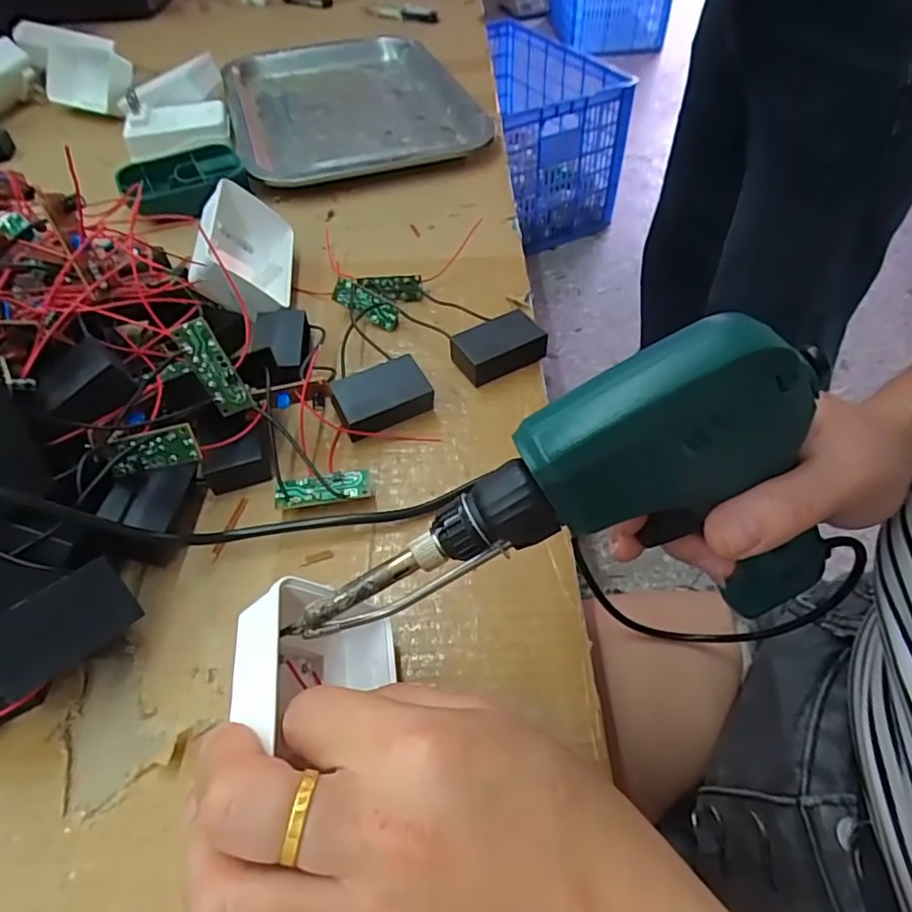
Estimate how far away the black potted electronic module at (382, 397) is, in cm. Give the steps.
Opposite edges: (337, 414), (429, 381)
Actual size ≈ 5.1 cm
Apparent size = √((429 − 337)² + (414 − 381)²) = 98 px
Focal length ≈ 600 px
Distance = focal length × actual size ÷ apparent size = 600 × 5.1 ÷ 98 = 31.2 cm
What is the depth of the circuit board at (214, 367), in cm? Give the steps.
Opposite edges: (185, 323), (242, 411)
Actual size ≈ 4.7 cm
Apparent size = √((242 − 185)² + (411 − 323)²) = 105 px
Distance = focal length × actual size ÷ apparent size = 600 × 4.7 ÷ 105 = 26.9 cm
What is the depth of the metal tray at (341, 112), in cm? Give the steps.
Opposite edges: (234, 147), (478, 104)
Actual size ≈ 23.1 cm
Apparent size = √((478 − 234)² + (147 − 104)²) = 248 px
Distance = focal length × actual size ÷ apparent size = 600 × 23.1 ÷ 248 = 55.9 cm
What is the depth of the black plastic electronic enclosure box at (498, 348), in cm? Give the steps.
Opposite edges: (456, 365), (542, 328)
Actual size ≈ 5.3 cm
Apparent size = √((542 − 456)² + (365 − 328)²) = 94 px
Distance = focal length × actual size ÷ apparent size = 600 × 5.3 ÷ 94 = 33.8 cm
